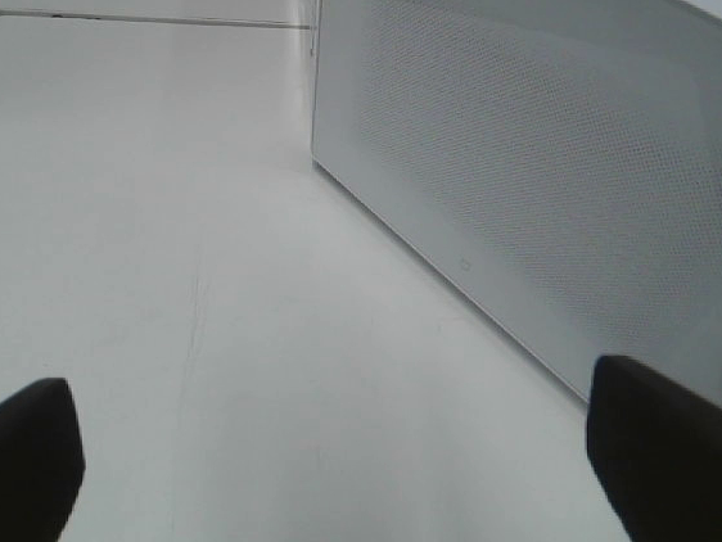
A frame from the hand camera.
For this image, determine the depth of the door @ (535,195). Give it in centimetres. 38.2 cm
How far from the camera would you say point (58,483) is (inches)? 4.4 in
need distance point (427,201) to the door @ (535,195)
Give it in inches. 3.9 in
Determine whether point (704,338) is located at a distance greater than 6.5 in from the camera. yes
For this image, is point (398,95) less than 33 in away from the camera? yes
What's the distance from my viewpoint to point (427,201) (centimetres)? 46.2 cm
